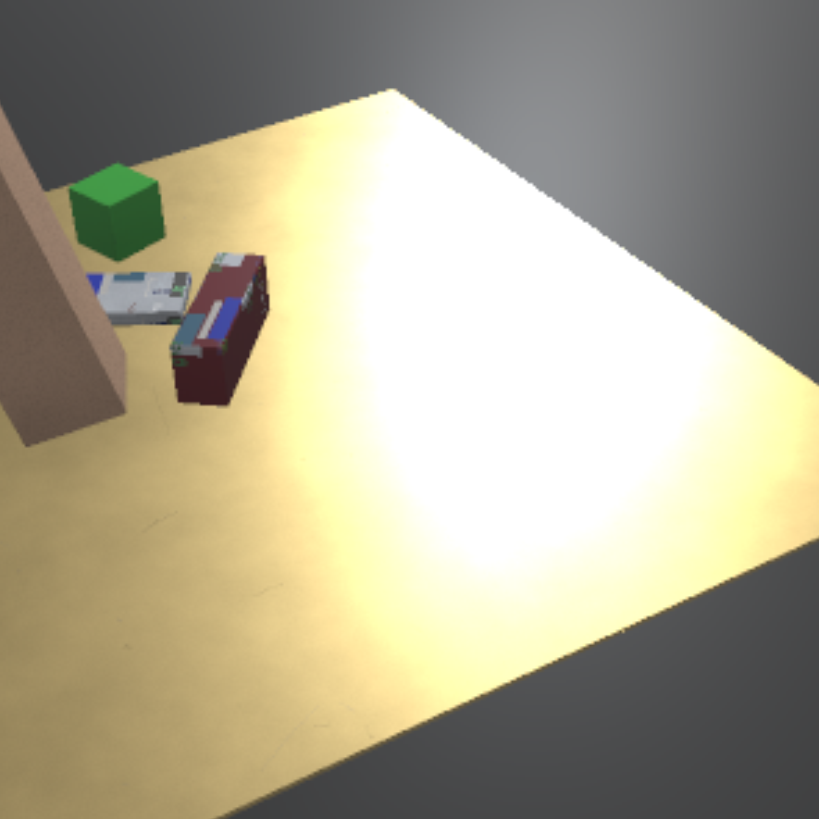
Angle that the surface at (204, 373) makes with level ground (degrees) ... 90°
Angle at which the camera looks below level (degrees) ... 37°
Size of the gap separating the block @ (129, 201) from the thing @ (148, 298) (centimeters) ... 2.1 cm
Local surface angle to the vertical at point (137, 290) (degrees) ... 90°
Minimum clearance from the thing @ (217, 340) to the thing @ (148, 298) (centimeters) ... 1.5 cm
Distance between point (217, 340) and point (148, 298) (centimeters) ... 8.6 cm
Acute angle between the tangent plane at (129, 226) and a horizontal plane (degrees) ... 90°
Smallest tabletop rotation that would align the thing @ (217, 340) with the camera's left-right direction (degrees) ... 81°
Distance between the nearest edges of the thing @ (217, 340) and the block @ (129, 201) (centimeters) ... 7.2 cm
